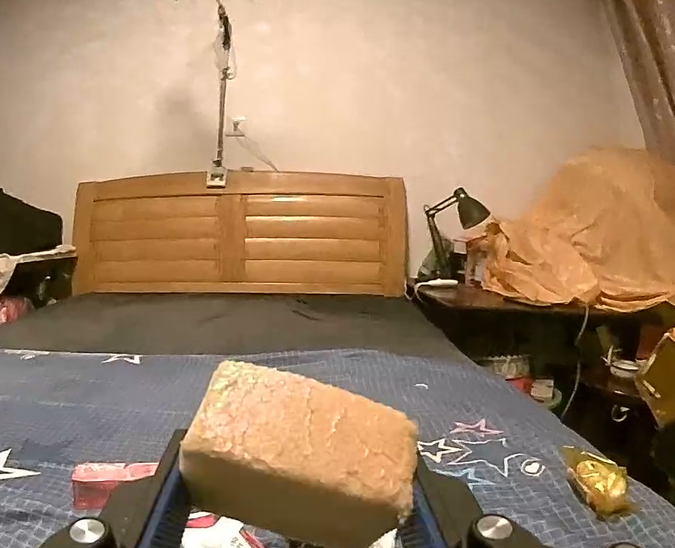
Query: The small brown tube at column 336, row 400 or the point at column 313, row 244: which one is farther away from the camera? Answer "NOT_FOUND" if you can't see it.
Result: NOT_FOUND
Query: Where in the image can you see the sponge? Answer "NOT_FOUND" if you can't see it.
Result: column 299, row 449
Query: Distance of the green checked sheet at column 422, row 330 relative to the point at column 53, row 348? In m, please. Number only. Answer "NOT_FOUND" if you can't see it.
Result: NOT_FOUND
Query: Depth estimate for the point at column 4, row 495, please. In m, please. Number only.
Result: 0.4
